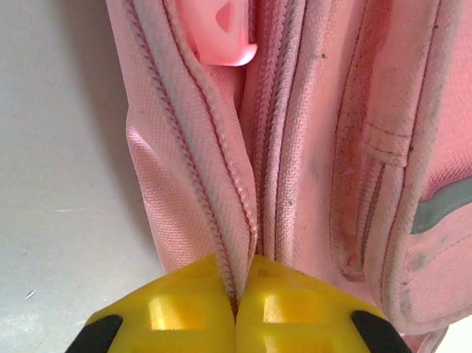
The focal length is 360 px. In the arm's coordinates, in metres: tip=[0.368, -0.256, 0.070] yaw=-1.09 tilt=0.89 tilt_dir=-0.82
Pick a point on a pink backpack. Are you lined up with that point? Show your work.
Pink backpack: at (356, 157)
Going straight down, the gripper lands at: (187, 246)
Gap right in the picture ~ 0.051 m
Gap up in the picture ~ 0.020 m
Picture right, in the arm's axes = (cos(yaw), sin(yaw)) = (cos(-1.09), sin(-1.09)) = (0.462, -0.887)
Picture up, in the arm's axes = (-sin(yaw), cos(yaw)) = (0.887, 0.462)
Move = gap right * picture right + gap up * picture up = 0.051 * (0.462, -0.887) + 0.020 * (0.887, 0.462) = (0.041, -0.036) m
Target = tip + move = (0.368, -0.256) + (0.041, -0.036) = (0.409, -0.292) m
Length of the move = sqrt(0.041**2 + (-0.036)**2) = 0.055 m
Lined up (within 0.02 m)? 0.055 >= 0.02, so no
